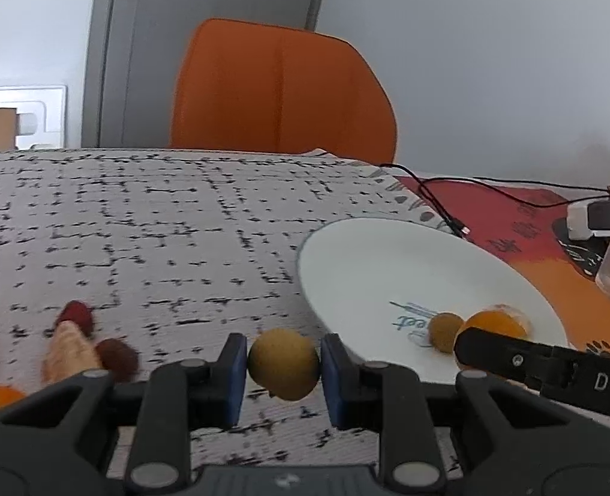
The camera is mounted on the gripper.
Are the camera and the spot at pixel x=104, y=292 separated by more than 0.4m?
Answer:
No
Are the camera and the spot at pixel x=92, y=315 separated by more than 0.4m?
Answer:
No
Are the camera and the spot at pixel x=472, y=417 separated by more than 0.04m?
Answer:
Yes
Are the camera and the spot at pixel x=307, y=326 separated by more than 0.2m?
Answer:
Yes
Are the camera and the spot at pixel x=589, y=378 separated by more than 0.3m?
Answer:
No
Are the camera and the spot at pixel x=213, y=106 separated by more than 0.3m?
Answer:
Yes
